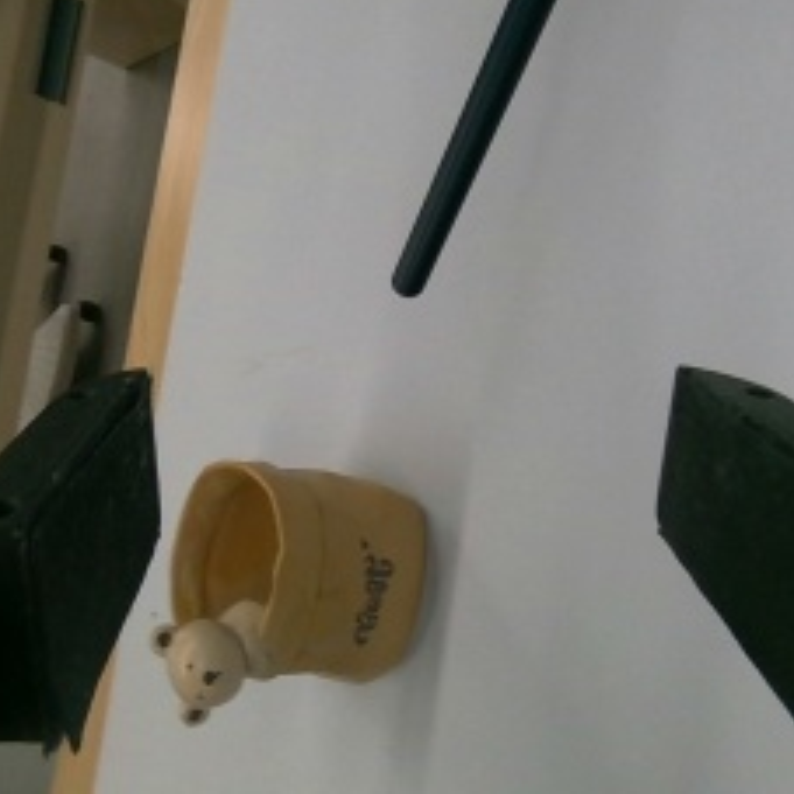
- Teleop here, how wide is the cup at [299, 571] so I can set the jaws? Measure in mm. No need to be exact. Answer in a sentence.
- The cup at [299, 571] has a width of 98 millimetres.
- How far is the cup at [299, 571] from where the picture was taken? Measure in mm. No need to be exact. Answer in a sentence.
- The depth of the cup at [299, 571] is 255 millimetres.
